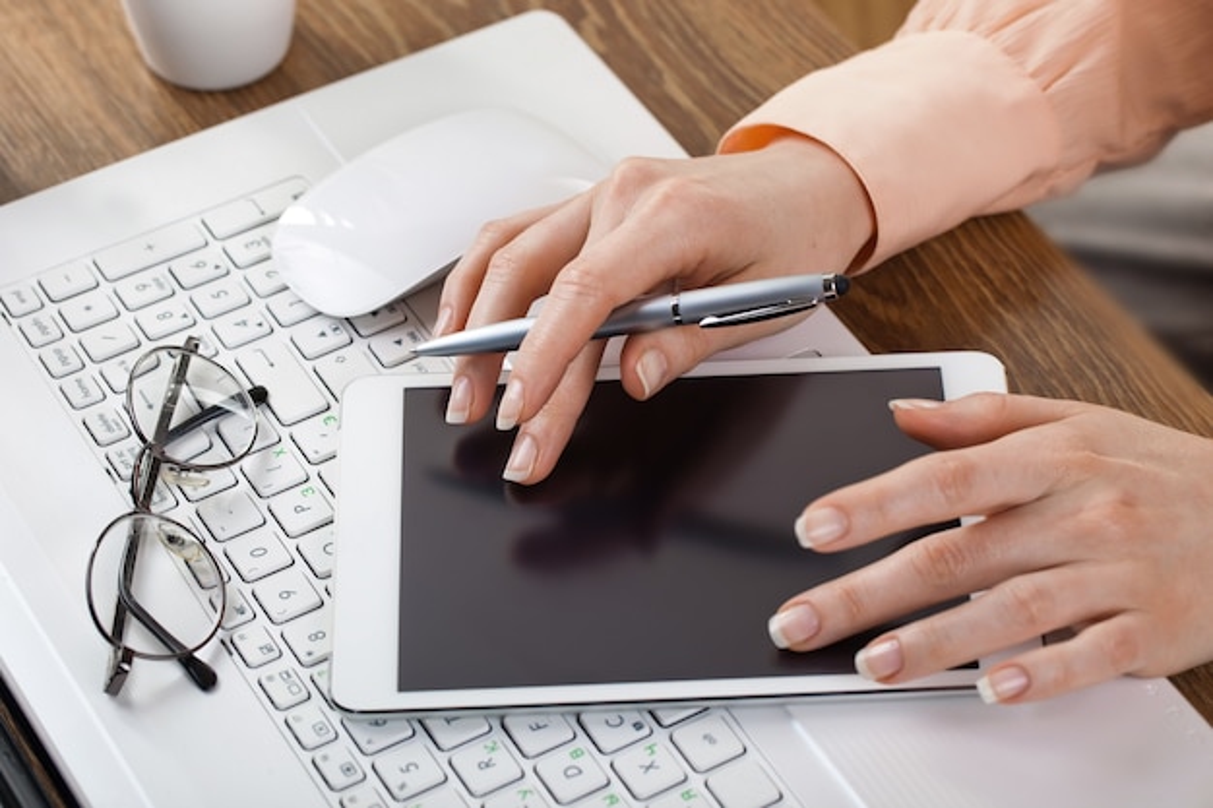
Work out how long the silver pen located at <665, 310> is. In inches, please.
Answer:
5.1
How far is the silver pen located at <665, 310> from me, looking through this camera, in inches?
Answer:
29.8
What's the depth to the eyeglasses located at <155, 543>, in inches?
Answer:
29.4
